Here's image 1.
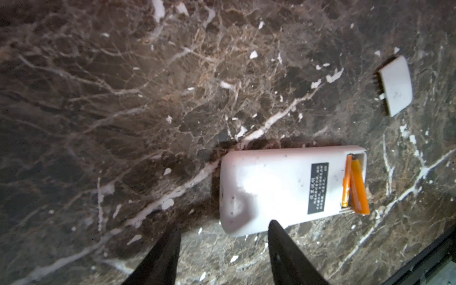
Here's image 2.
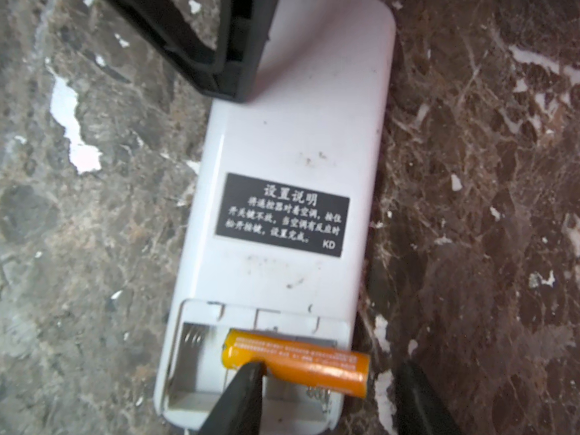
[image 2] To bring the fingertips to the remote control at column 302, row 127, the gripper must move 0.6 centimetres left, 5.7 centimetres up and 3.9 centimetres forward.
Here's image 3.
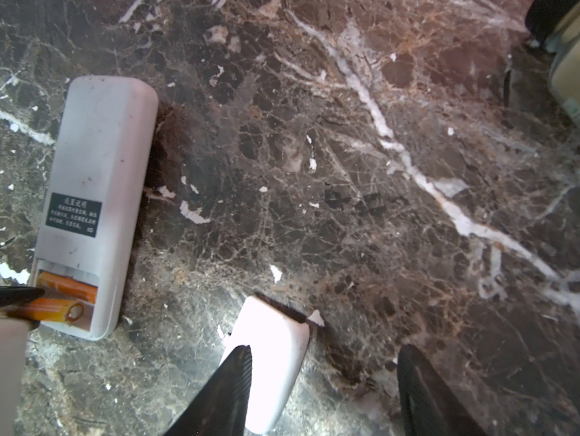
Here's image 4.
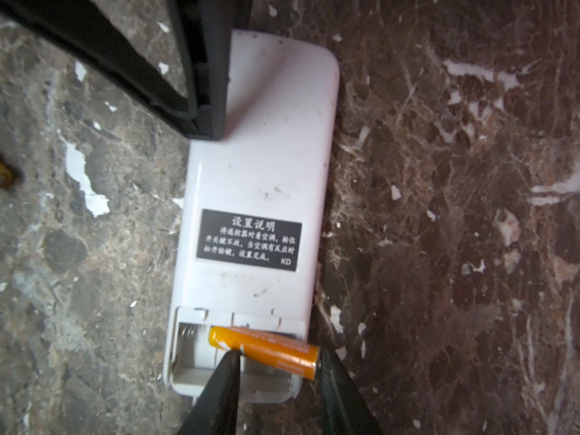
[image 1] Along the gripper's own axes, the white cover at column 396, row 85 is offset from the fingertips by 17.4 centimetres right, 6.0 centimetres up and 9.9 centimetres forward.
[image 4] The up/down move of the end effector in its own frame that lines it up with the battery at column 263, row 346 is 0.9 centimetres up.
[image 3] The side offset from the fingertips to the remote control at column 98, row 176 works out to 12.0 centimetres left.
